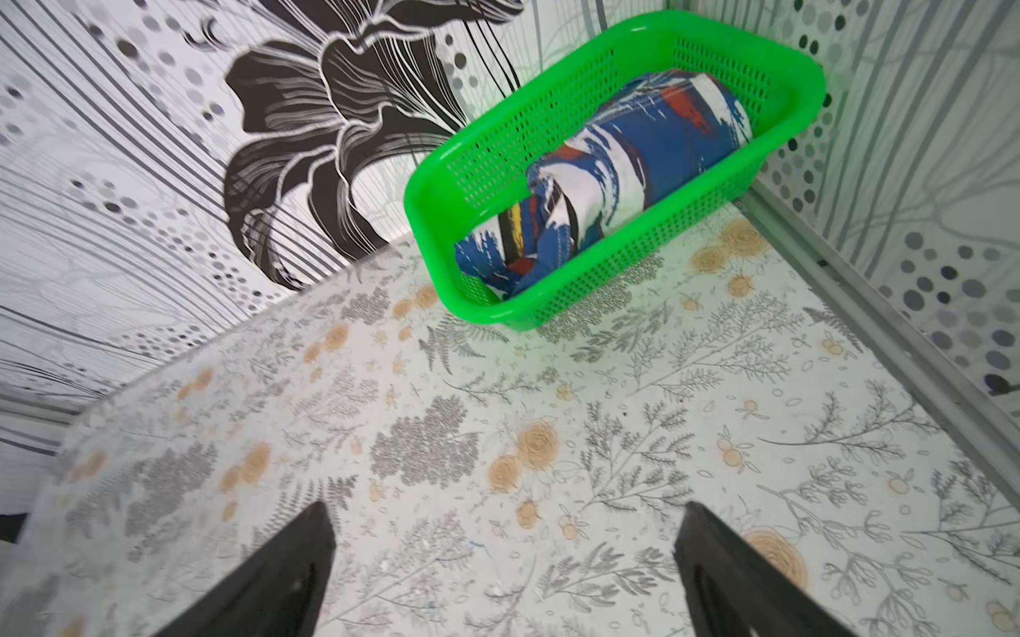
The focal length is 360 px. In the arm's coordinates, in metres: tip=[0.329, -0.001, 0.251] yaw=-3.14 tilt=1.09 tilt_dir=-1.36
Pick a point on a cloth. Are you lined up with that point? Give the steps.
Cloth: pixel (671, 125)
Going straight down, the gripper lands at: (617, 556)
Error right in the image: about 0.113 m
Error up in the image: about 0.325 m
Image right, in the arm's axes = (cos(yaw), sin(yaw)) = (cos(-3.14), sin(-3.14)) = (-1.000, -0.002)
Image up, in the arm's axes = (-sin(yaw), cos(yaw)) = (0.002, -1.000)
Move = error right * image right + error up * image up = 0.113 * (-1.000, -0.002) + 0.325 * (0.002, -1.000) = (-0.112, -0.325) m
New position = tip + move = (0.329, -0.001) + (-0.112, -0.325) = (0.217, -0.326) m
Distance to move = sqrt((-0.112)^2 + (-0.325)^2) = 0.344 m
Lined up (within 0.02 m)? 0.344 >= 0.02, so no
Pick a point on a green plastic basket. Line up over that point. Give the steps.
Green plastic basket: pixel (465, 184)
Going straight down, the gripper lands at: (617, 556)
Error right in the image: about -0.127 m
Error up in the image: about 0.390 m
Image right, in the arm's axes = (cos(yaw), sin(yaw)) = (cos(-3.14), sin(-3.14)) = (-1.000, -0.002)
Image up, in the arm's axes = (-sin(yaw), cos(yaw)) = (0.002, -1.000)
Move = error right * image right + error up * image up = -0.127 * (-1.000, -0.002) + 0.390 * (0.002, -1.000) = (0.128, -0.390) m
New position = tip + move = (0.329, -0.001) + (0.128, -0.390) = (0.457, -0.391) m
Distance to move = sqrt(0.128^2 + (-0.390)^2) = 0.410 m
Lined up to begin with (within 0.02 m)? 0.410 >= 0.02, so no
